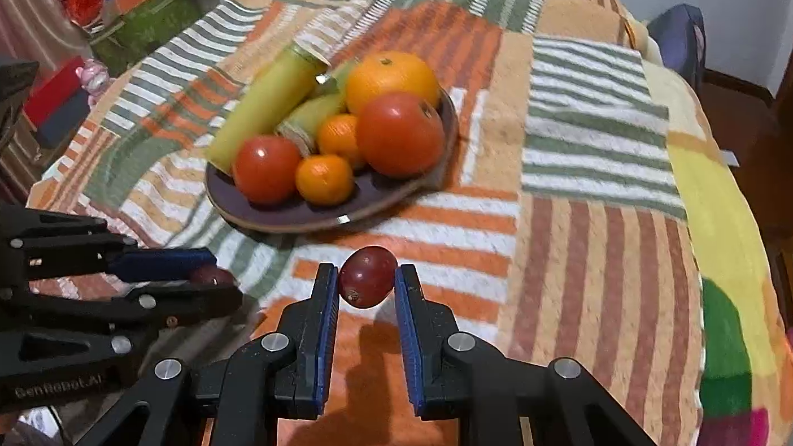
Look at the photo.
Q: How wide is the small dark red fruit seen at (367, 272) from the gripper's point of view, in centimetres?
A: About 2.3 centimetres.
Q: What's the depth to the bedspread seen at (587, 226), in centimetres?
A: 16.6 centimetres from the camera.
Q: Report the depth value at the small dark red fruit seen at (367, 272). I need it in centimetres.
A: About 11.5 centimetres from the camera.
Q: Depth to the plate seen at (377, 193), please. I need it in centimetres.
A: 20.9 centimetres, roughly.
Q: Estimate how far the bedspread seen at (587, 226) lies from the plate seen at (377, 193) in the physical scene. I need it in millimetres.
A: Around 126 millimetres.
